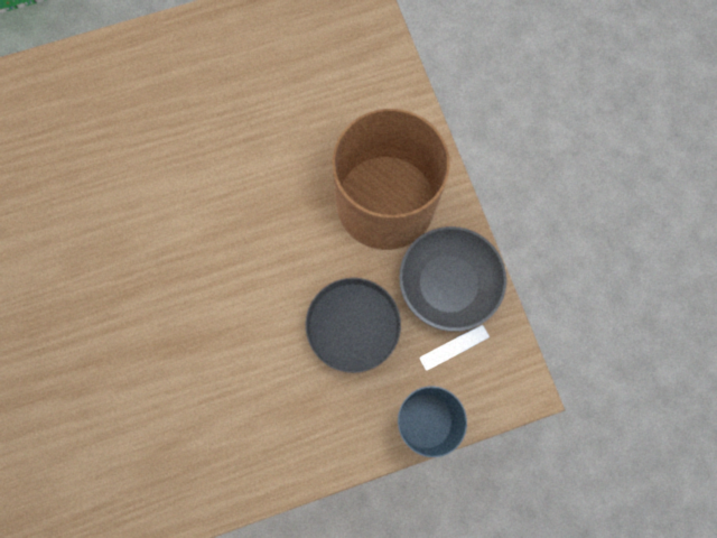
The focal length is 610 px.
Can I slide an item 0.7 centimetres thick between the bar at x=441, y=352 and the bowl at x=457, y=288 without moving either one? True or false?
True.

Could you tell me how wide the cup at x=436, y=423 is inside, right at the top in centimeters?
7.4

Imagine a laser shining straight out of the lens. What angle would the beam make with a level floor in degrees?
76

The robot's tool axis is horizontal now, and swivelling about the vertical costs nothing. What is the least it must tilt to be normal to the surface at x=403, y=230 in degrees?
0

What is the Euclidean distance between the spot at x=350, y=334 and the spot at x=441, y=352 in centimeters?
11.9

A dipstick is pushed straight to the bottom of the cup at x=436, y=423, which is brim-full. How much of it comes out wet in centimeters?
7.4

